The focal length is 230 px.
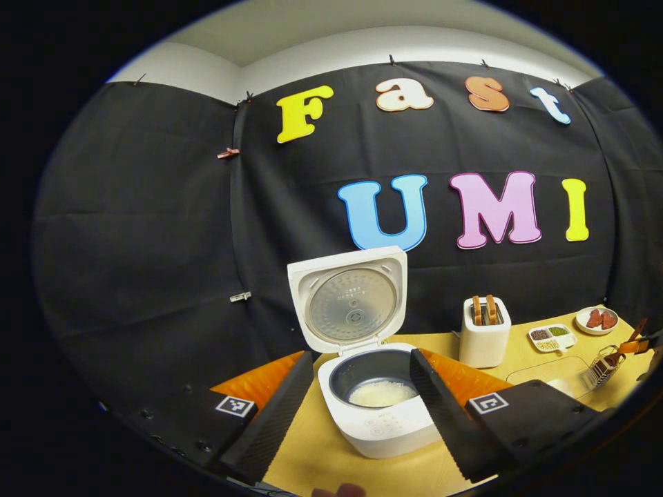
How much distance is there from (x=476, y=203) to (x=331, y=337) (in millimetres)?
685

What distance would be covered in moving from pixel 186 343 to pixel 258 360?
404 mm

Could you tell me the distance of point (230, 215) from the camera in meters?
0.93

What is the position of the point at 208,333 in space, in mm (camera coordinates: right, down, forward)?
(-499, 376, 725)

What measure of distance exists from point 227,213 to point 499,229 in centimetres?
111.2

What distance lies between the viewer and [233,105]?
896 mm

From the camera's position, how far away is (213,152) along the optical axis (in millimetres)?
832

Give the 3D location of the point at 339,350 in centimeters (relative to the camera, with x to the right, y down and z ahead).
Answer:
(1.3, 25.5, 44.1)

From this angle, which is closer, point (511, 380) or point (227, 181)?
point (511, 380)

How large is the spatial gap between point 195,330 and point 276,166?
32.65 inches

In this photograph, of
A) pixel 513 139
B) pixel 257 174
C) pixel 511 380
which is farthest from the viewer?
pixel 257 174

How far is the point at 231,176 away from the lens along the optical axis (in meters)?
0.93

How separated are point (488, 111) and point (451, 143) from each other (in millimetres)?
284

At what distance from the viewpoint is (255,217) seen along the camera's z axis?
3.060ft

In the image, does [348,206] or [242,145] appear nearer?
[348,206]

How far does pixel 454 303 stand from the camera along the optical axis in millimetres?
704

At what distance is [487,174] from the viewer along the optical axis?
2.029ft

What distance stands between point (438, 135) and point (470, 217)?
38.0 cm

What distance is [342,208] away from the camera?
820 mm

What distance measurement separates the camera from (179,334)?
612mm

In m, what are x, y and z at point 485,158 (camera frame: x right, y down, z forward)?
(0.559, -0.391, 0.612)

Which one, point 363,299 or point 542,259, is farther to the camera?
point 542,259

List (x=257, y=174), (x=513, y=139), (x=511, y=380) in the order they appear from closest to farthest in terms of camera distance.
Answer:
(x=511, y=380), (x=513, y=139), (x=257, y=174)
